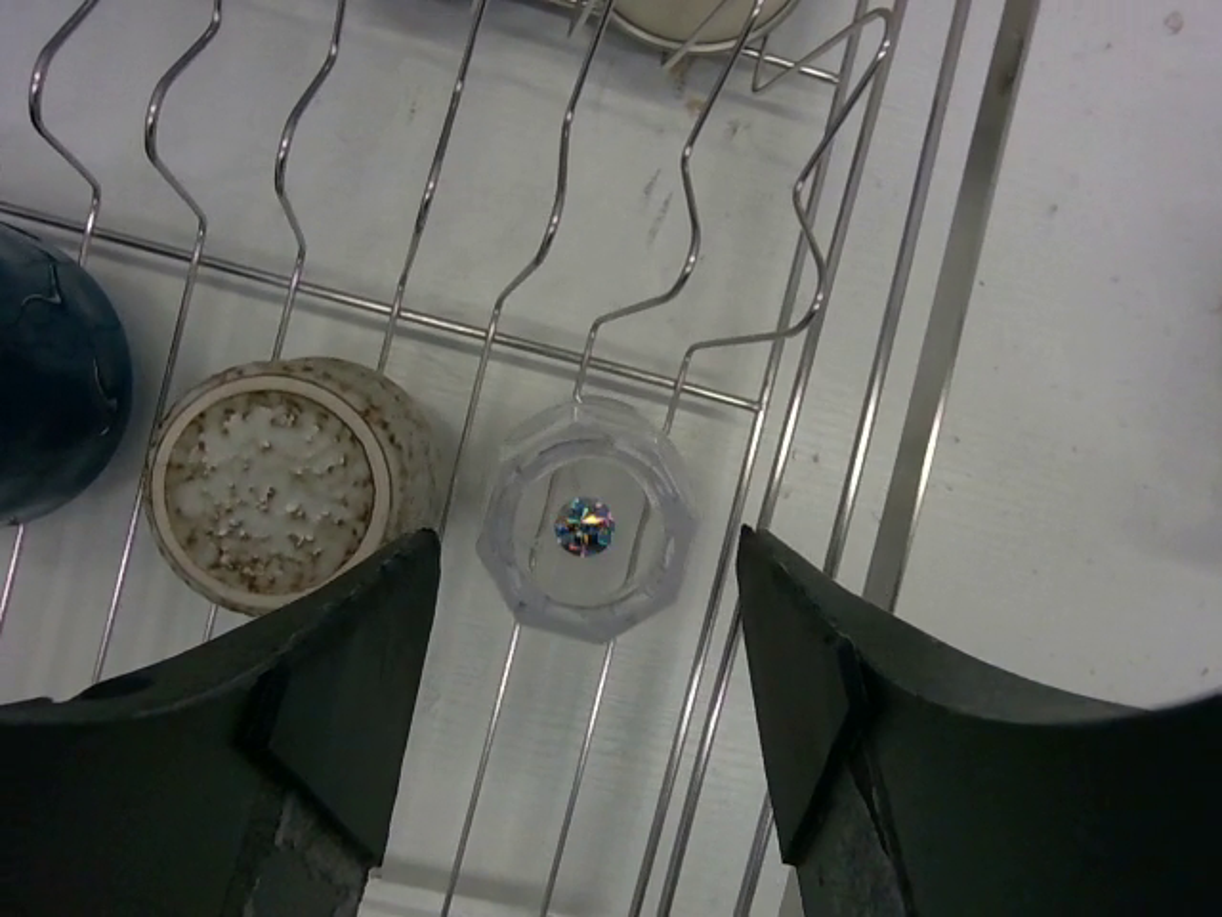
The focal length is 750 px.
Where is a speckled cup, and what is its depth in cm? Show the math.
Position in the image: (291, 467)
Opposite edges: (157, 541), (412, 401)
Size in pixels = √((412 − 157)² + (541 − 401)²) = 291 px
Physical size ≈ 7.1 cm
Depth = focal length × physical size ÷ size in pixels = 750 × 7.1 ÷ 291 = 18.3 cm
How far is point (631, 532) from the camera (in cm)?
16.1
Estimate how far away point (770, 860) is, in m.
0.262
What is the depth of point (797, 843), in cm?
10.2
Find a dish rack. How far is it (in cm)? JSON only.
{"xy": [503, 157], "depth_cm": 25.2}
